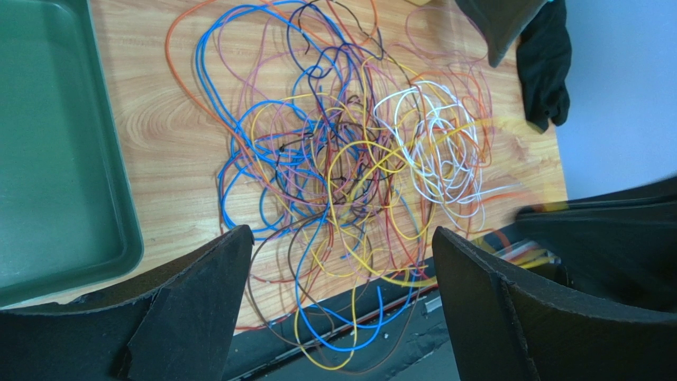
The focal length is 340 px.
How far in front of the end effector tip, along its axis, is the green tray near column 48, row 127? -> That'd be 0.085 m.
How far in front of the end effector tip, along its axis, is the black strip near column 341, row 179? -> That'd be 0.143 m.
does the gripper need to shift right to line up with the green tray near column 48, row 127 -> No.
